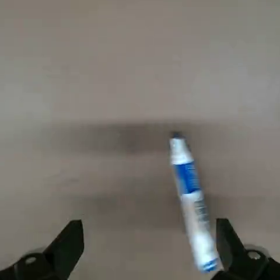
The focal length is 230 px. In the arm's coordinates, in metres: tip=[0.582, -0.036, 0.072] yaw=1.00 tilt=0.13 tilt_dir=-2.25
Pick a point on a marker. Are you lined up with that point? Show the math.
Marker: at (192, 201)
Spot straight below the gripper: (164, 189)
Offset right in the picture ≈ 0.027 m
Offset up in the picture ≈ -0.009 m
Picture right, in the arm's axes = (cos(yaw), sin(yaw)) = (cos(1.00), sin(1.00)) = (0.540, 0.841)
Picture up, in the arm's axes = (-sin(yaw), cos(yaw)) = (-0.841, 0.540)
Move = offset right × picture right + offset up × picture up = 0.027 × (0.540, 0.841) + (-0.009) × (-0.841, 0.540) = (0.022, 0.018) m
Target = tip + move = (0.582, -0.036) + (0.022, 0.018) = (0.604, -0.018) m
Length of the move = √(0.022² + 0.018²) = 0.028 m
Lined up (within 0.02 m)? 0.028 ≥ 0.02, so no
